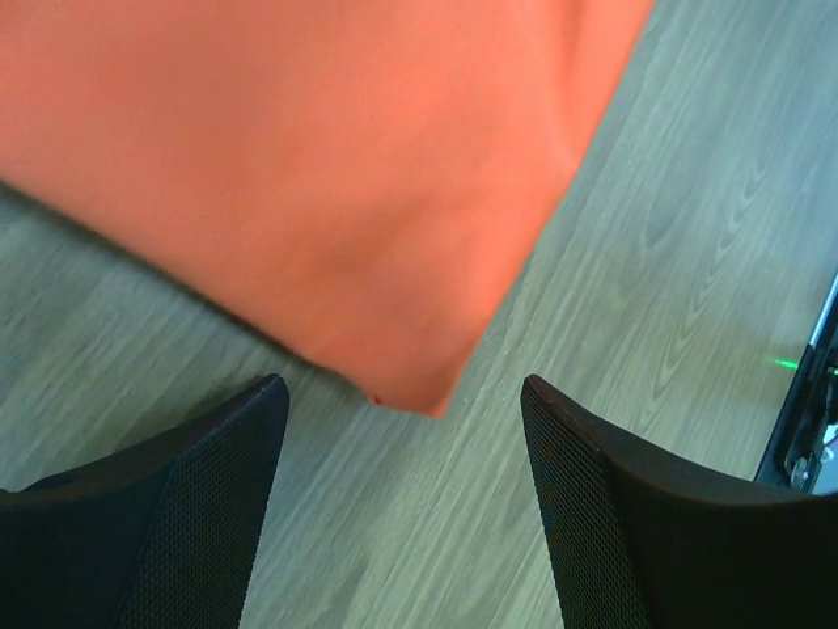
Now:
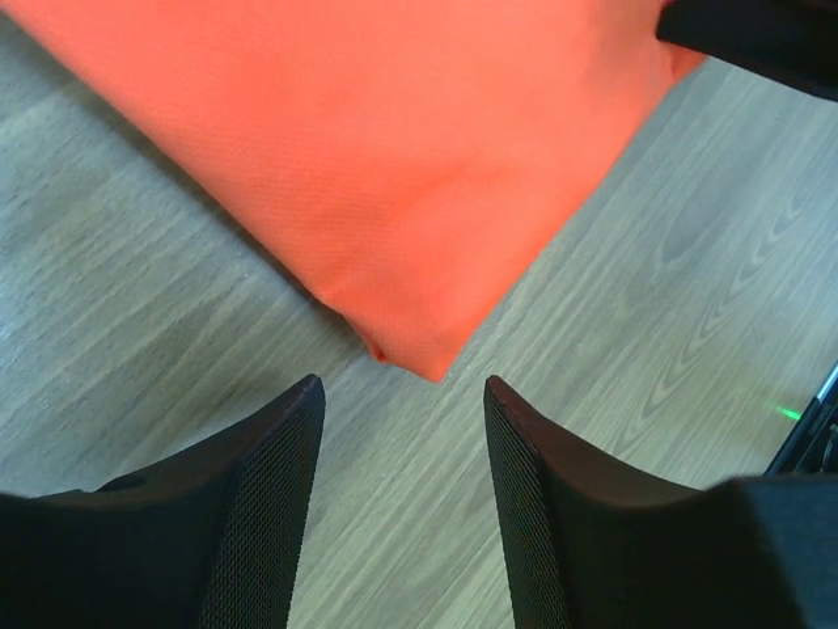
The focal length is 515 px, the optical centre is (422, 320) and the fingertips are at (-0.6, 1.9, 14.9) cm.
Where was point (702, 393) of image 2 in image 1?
[705, 364]
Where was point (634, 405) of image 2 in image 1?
[644, 389]
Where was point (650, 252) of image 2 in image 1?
[634, 239]
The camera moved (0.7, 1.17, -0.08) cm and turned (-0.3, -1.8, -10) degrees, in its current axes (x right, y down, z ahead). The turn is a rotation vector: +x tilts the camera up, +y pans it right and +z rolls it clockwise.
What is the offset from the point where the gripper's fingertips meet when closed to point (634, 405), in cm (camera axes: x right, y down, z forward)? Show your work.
Same point in image 1: (644, 389)
Lens distortion: small
Without the rotation = (644, 389) rotated by (0.3, 1.8, 10) degrees = (648, 427)
Shift in y = 427 - 405 = 22 px
Pixels from centre = 427 - 320 = 107 px
Depth = (focal length · move down - pixels from centre · move ahead) / shift = (515 · 1.17 - 107 · (-0.08)) / 22 = (602.55 - (-8.56)) / 22 = 611.11 / 22 = 27.8 cm
Right of the camera = (x - centre x) · depth / focal length = (634 - 422) · 27.8 / 515 = 11.4 cm
Down from the camera = (y - centre y) · depth / focal length = (405 - 320) · 27.8 / 515 = 4.6 cm
From the fingertips = (right, down, depth) - fingertips = (11.4, 4.6, 27.8) - (-0.6, 1.9, 14.9) = (12.0, 2.7, 12.9) cm
Between the fingers? no
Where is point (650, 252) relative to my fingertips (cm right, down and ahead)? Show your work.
Same point in image 1: (634, 239)
Lens distortion: small
Without the rotation = (634, 239) rotated by (0.3, 1.8, 10) degrees = (665, 275)
Shift in y = 275 - 252 = 23 px
Pixels from centre = 275 - 320 = -45 px
Depth = (focal length · move down - pixels from centre · move ahead) / shift = (515 · 1.17 - (-45) · (-0.08)) / 23 = (602.55 - 3.6) / 23 = 598.95 / 23 = 26.0 cm
Right of the camera = (x - centre x) · depth / focal length = (650 - 422) · 26.0 / 515 = 11.5 cm
Down from the camera = (y - centre y) · depth / focal length = (252 - 320) · 26.0 / 515 = -3.4 cm
From the fingertips = (right, down, depth) - fingertips = (11.5, -3.4, 26.0) - (-0.6, 1.9, 14.9) = (12.1, -5.3, 11.1) cm
Between the fingers? no
